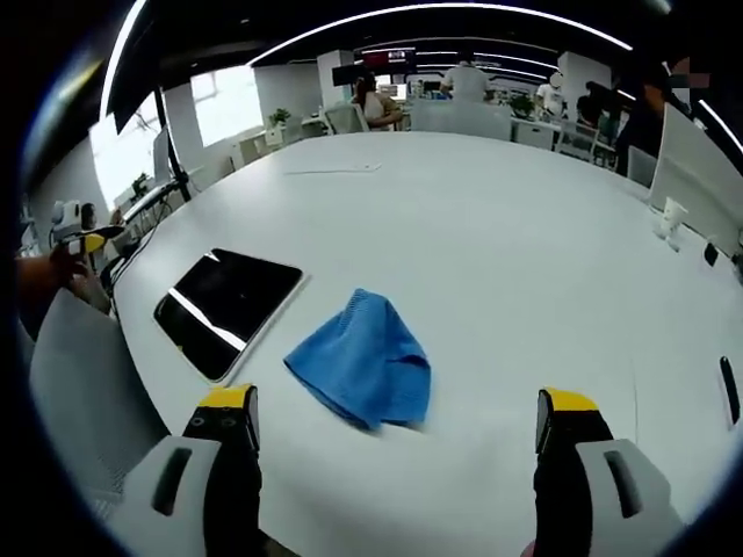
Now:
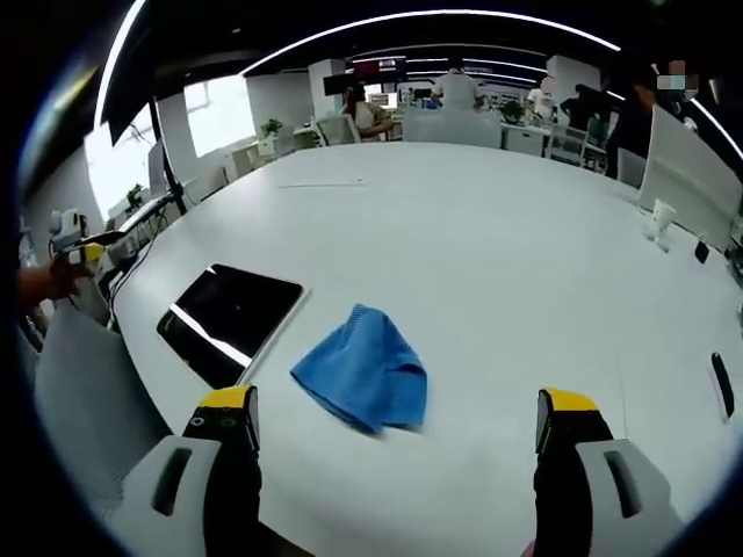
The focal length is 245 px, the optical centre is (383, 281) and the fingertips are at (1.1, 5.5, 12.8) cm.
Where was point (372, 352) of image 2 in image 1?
[373, 341]
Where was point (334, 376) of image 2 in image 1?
[331, 366]
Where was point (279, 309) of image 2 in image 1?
[276, 294]
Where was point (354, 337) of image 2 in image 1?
[354, 324]
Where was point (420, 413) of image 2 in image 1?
[423, 409]
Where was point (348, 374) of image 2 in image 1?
[347, 364]
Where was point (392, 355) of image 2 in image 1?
[395, 345]
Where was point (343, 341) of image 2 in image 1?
[341, 328]
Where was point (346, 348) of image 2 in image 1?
[344, 336]
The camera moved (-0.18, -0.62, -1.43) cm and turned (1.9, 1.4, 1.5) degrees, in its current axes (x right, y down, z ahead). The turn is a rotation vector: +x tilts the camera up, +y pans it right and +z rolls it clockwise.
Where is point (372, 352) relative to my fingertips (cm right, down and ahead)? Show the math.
Same point in image 1: (373, 341)
Lens distortion: small
Corrected for the turn = (373, 341) rotated by (-1.9, -1.4, -1.5) degrees = (369, 350)
Parallax in x = 369 - 372 = -3 px, too small to triangulate
Estimated depth ~ 18.9 cm
Right of the camera = (x - centre x) * depth / focal length = (372 - 383) * 18.9 / 245 = -0.8 cm
Down from the camera = (y - centre y) * depth / focal length = (352 - 281) * 18.9 / 245 = 5.5 cm
Offset = (right, down, depth) - fingertips = (-0.8, 5.5, 18.9) - (1.1, 5.5, 12.8) = (-1.9, 0.0, 6.1) cm
Would the fingertips close on that exact spot? no
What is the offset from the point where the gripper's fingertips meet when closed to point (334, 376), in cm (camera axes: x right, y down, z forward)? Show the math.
Same point in image 1: (331, 366)
Lens distortion: small
Corrected for the turn = (331, 366) rotated by (-1.9, -1.4, -1.5) degrees = (326, 377)
Parallax in x = 326 - 334 = -8 px, too small to triangulate
Estimated depth ~ 17.9 cm
Right of the camera ~ -3.8 cm
Down from the camera ~ 7.4 cm
Offset = (right, down, depth) - fingertips = (-3.8, 7.4, 17.9) - (1.1, 5.5, 12.8) = (-4.9, 1.9, 5.1) cm
Would the fingertips close on that exact spot? no
